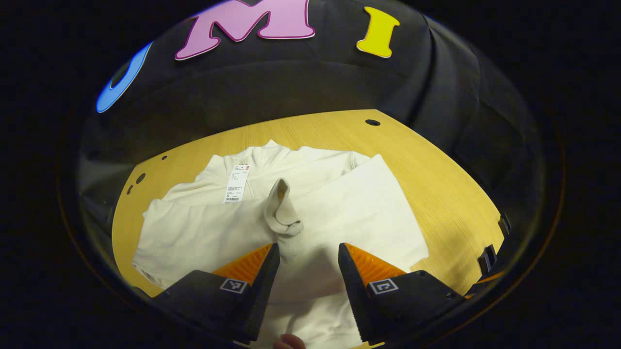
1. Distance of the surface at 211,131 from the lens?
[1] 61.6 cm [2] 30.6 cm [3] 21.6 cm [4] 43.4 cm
[4]
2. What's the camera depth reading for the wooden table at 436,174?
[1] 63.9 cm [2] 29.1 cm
[2]
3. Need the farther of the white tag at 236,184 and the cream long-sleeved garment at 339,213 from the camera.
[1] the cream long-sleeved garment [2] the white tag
[2]
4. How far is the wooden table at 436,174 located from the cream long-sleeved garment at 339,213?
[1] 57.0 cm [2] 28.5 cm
[2]
